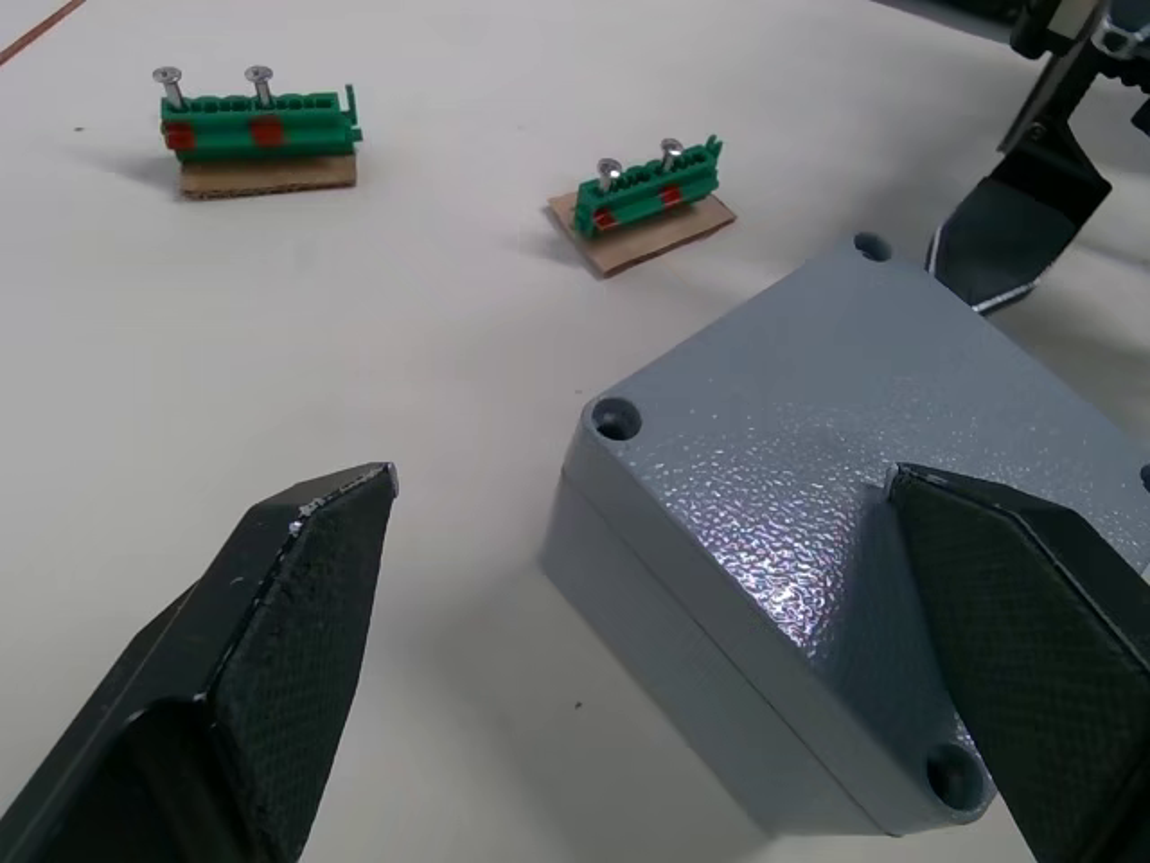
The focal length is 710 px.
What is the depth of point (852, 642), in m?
0.092
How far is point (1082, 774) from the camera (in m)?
0.063
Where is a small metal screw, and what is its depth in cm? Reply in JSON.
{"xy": [257, 72], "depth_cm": 18.3}
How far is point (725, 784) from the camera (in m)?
0.134
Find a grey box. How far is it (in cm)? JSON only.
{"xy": [725, 543], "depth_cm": 9.7}
